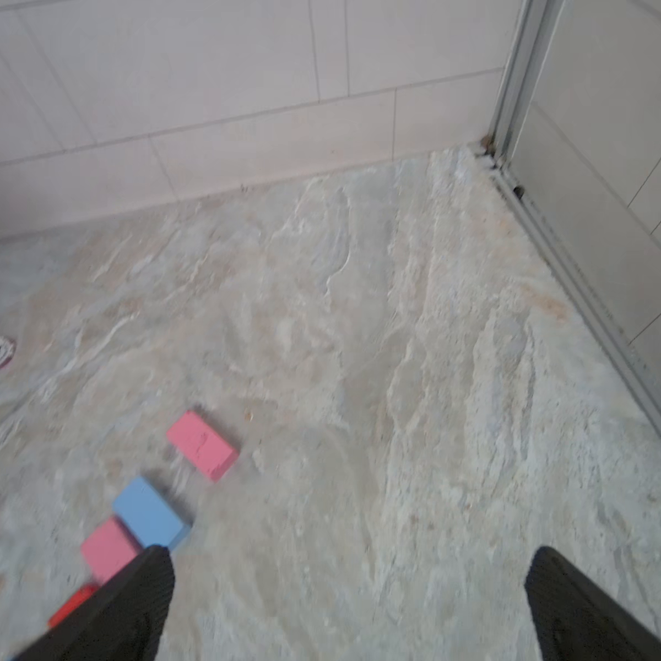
the light blue rectangular block seen at [143, 510] real-world length (cm)	6.2
the light blue rectangular block seen at [143, 510] ↔ the scuffed red rectangular block seen at [213, 455] distance (cm)	6.3
the scuffed red rectangular block seen at [213, 455] distance to camera (cm)	30.8
